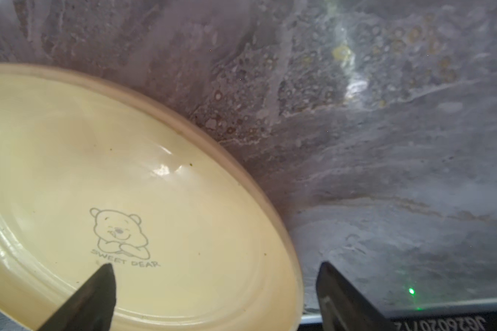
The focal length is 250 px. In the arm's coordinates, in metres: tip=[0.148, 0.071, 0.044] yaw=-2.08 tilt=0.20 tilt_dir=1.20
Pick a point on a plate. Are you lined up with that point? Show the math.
Plate: pixel (53, 176)
Spot straight below the gripper: (223, 216)
Offset right in the picture ≈ -0.088 m
Offset up in the picture ≈ 0.010 m
Picture right, in the arm's axes = (cos(yaw), sin(yaw)) = (cos(-2.08), sin(-2.08)) = (-0.487, -0.873)
Picture up, in the arm's axes = (-sin(yaw), cos(yaw)) = (0.873, -0.487)
Move = offset right × picture right + offset up × picture up = -0.088 × (-0.487, -0.873) + 0.010 × (0.873, -0.487) = (0.052, 0.072) m
Goal = tip + move = (0.148, 0.071) + (0.052, 0.072) = (0.200, 0.143) m
Length of the move = √(0.052² + 0.072²) = 0.089 m
Lined up (within 0.02 m)? 0.089 ≥ 0.02, so no
